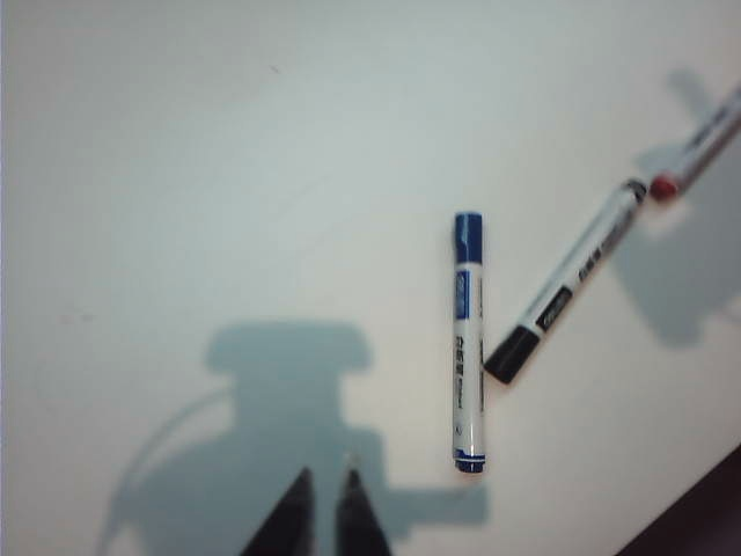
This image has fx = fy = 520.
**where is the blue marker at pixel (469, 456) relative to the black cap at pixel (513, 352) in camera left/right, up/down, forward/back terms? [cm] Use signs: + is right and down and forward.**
-2.6, +5.2, -1.4

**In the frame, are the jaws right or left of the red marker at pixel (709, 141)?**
left

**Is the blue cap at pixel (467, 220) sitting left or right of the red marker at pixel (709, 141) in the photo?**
left

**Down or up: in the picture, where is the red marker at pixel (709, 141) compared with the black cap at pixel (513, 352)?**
up

